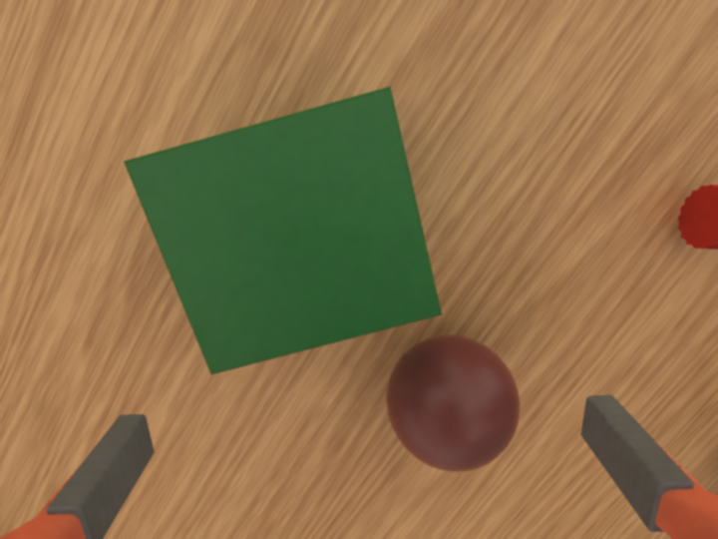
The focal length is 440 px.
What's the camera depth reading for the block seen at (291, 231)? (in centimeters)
8.9cm
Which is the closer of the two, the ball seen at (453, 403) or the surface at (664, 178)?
the ball seen at (453, 403)
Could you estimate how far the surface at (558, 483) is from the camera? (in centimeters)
17.1cm
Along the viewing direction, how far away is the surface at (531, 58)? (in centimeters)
12.7cm
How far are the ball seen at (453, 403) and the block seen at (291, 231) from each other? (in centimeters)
6.4cm
